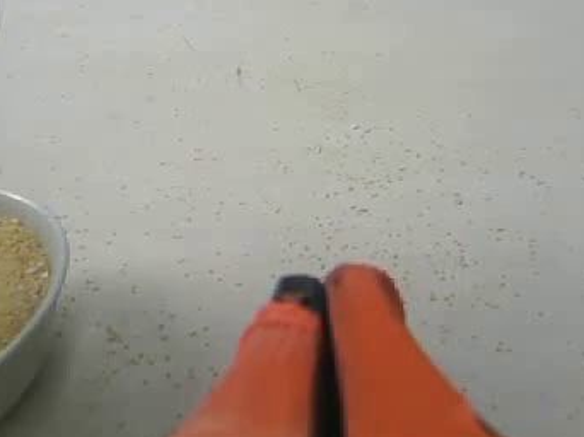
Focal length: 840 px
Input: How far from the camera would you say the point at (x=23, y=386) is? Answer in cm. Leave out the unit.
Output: 32.6
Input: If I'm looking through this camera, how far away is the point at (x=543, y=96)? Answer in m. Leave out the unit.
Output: 0.483
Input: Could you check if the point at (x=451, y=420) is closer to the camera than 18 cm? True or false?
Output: True.
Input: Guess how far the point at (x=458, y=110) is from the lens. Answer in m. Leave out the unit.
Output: 0.480
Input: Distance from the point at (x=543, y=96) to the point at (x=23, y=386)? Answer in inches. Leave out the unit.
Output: 12.6
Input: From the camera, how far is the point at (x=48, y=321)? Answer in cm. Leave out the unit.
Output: 32.0
